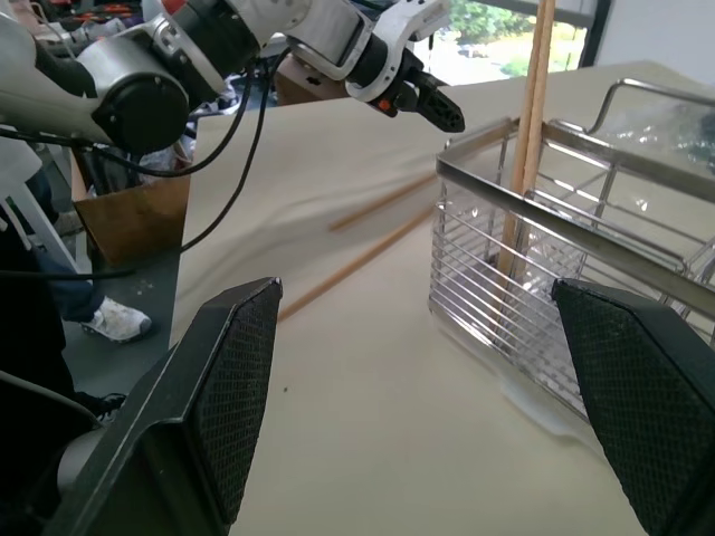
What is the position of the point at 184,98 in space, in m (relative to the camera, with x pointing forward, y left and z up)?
(0.306, 0.116, 0.118)

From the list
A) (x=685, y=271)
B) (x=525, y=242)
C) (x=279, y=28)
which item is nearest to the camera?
(x=685, y=271)

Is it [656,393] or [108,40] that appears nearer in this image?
[656,393]

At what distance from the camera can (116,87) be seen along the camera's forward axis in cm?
28.1

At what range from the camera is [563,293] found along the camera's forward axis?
0.096 metres

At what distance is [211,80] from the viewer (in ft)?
1.043

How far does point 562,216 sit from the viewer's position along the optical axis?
0.634 feet

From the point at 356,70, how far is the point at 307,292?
19.5cm

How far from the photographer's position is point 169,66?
0.994ft

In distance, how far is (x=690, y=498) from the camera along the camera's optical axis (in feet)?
0.197

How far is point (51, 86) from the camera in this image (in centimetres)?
26.6

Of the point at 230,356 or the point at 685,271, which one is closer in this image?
the point at 230,356

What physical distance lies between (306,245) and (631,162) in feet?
0.869

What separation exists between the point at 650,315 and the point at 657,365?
0.010 metres

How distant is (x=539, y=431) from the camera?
0.859 ft

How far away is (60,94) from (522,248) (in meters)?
0.292

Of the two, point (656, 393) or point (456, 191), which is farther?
point (456, 191)

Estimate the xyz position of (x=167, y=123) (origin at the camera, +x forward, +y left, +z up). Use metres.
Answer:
(0.307, 0.129, 0.101)

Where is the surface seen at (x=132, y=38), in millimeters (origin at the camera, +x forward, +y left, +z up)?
(298, 150, 157)

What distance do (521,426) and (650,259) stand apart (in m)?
0.137

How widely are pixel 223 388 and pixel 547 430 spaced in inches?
9.93

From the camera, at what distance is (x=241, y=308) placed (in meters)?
0.076

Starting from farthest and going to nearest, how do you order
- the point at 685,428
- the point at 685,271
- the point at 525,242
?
the point at 525,242 > the point at 685,271 > the point at 685,428
